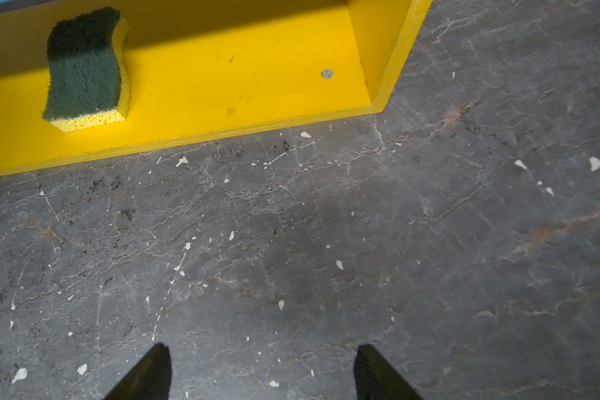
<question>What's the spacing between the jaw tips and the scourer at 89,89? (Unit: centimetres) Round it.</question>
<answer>25 centimetres</answer>
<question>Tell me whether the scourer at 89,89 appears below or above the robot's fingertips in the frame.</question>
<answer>above</answer>
